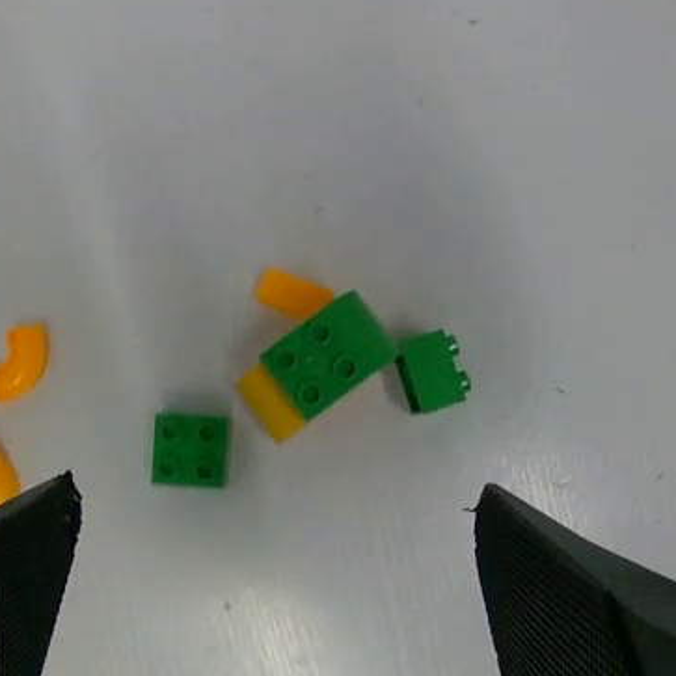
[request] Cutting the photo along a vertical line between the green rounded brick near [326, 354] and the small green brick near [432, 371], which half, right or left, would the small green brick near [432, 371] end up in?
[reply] Right.
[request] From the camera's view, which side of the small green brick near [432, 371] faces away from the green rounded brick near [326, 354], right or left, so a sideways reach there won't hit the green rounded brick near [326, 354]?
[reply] Right.
